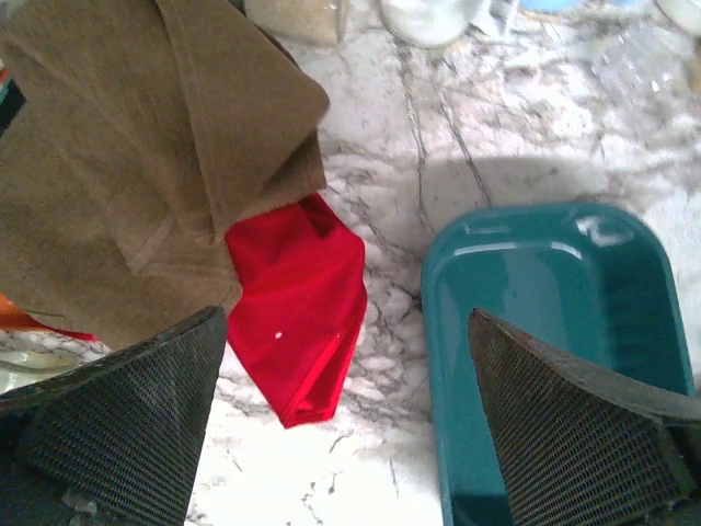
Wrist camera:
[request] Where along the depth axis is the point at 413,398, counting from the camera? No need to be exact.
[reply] 0.32 metres.
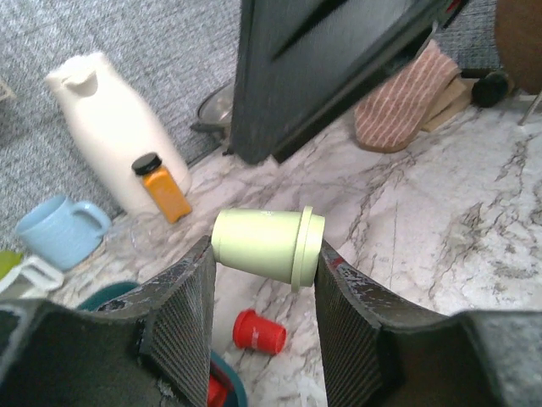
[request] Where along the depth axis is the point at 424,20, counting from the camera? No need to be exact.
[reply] 0.09 metres.
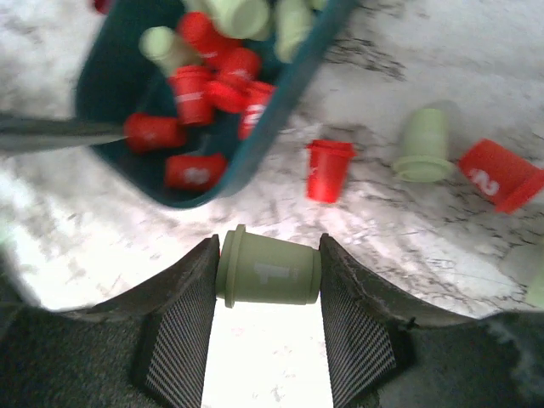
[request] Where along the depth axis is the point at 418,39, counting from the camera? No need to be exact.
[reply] 0.24 metres.
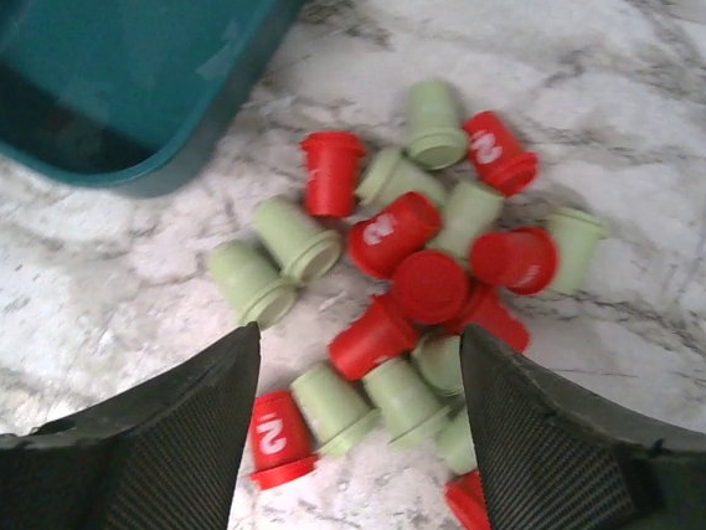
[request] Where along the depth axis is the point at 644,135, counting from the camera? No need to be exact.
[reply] 0.29 metres.
